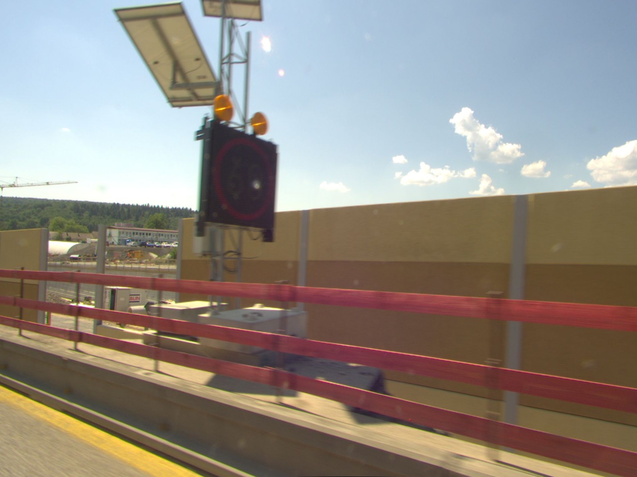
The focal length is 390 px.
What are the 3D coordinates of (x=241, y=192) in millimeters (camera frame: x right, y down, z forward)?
(-1113, -644, 5781)

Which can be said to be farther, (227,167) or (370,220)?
(370,220)

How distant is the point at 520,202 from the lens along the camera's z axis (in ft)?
23.1

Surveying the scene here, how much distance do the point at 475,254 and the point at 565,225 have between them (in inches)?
63.1

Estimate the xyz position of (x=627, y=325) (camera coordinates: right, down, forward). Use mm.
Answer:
(4985, 1353, 5987)

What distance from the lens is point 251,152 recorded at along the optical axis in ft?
19.7

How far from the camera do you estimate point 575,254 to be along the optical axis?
6.47 metres

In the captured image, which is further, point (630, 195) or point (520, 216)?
point (520, 216)

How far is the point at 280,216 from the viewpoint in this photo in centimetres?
1037

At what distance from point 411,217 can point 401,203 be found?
37 cm

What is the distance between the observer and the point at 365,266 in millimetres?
8834

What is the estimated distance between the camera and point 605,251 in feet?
20.4

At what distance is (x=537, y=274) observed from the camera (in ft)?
22.2

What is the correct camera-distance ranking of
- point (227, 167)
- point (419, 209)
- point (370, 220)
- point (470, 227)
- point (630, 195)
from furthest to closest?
1. point (370, 220)
2. point (419, 209)
3. point (470, 227)
4. point (630, 195)
5. point (227, 167)

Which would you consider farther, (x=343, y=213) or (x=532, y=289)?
(x=343, y=213)

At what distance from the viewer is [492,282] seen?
23.7ft

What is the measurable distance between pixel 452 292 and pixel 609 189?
316 centimetres

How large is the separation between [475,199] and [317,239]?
12.8 feet

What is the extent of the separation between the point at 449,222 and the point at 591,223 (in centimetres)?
243

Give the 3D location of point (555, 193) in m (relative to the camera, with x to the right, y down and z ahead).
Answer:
(4.20, -0.76, 6.68)

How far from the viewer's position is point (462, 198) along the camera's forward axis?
301 inches

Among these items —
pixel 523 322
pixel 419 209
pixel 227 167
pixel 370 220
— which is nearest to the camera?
pixel 227 167

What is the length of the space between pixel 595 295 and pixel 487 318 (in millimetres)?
1819
